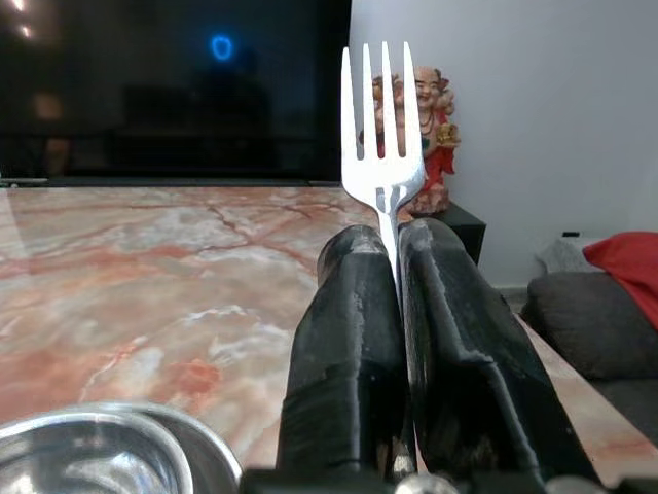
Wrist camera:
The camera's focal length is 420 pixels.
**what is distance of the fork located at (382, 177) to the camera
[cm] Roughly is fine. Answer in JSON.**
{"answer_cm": 11}

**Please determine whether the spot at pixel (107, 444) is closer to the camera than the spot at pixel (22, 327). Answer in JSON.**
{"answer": true}

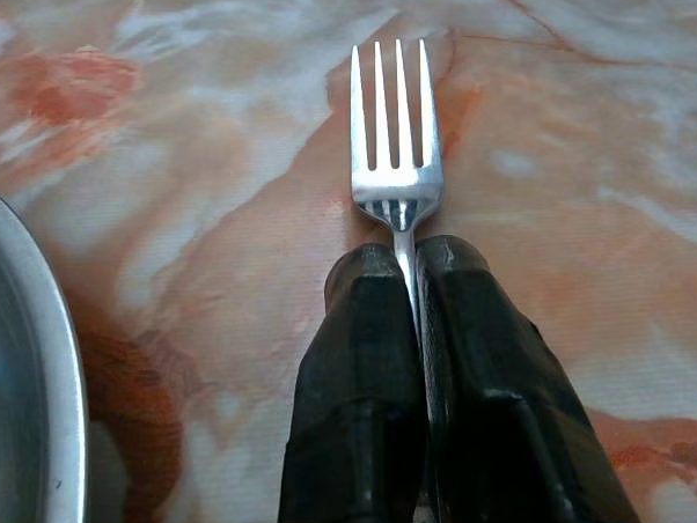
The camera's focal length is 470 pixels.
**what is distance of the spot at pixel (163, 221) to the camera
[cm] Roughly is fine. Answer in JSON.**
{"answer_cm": 12}

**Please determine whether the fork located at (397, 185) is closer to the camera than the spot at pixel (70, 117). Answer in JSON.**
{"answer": true}

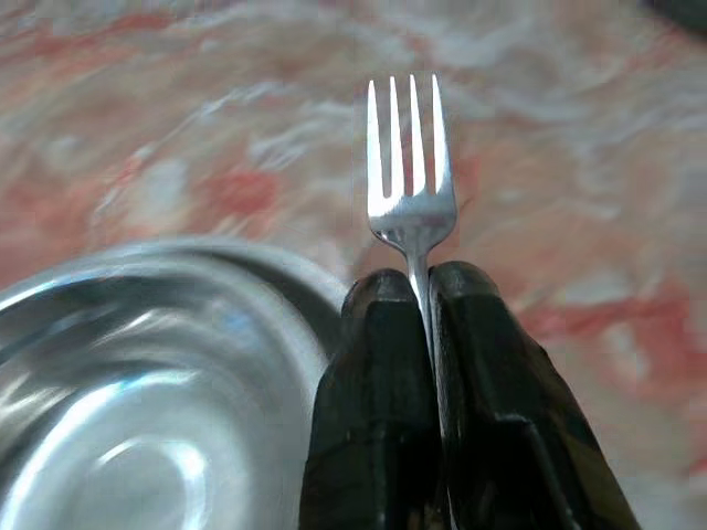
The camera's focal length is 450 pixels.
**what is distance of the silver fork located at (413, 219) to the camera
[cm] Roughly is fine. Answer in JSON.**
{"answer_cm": 11}

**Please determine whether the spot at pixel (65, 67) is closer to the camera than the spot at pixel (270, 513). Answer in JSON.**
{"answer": false}

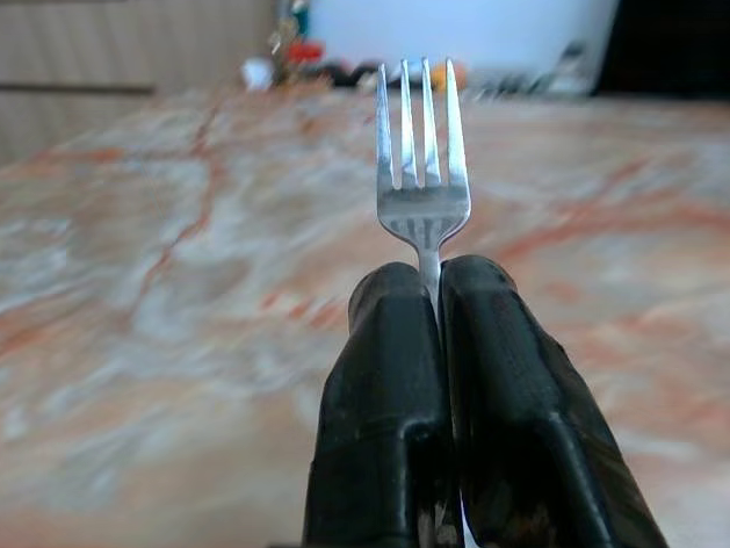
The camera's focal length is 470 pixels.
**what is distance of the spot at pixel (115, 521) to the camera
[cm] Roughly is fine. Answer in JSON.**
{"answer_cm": 19}

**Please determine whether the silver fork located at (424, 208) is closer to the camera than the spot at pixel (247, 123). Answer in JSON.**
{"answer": true}

